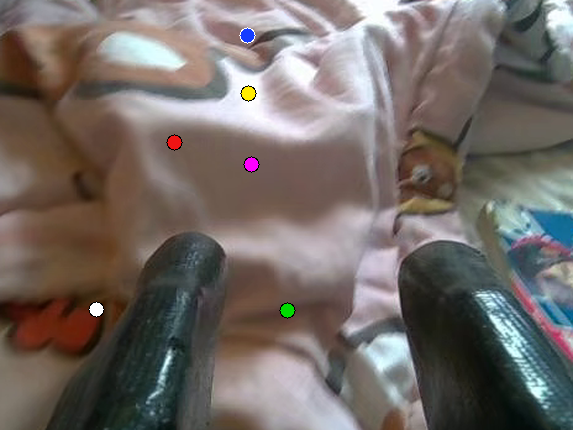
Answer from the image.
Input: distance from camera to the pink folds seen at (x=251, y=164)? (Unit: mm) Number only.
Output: 217
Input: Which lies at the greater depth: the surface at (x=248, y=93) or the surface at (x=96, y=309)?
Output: surface at (x=248, y=93)
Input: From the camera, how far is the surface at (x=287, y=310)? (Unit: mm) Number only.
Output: 209
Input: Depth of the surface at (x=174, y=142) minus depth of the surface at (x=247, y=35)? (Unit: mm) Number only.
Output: -256
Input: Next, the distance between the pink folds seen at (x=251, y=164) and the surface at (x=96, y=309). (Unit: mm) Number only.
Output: 91
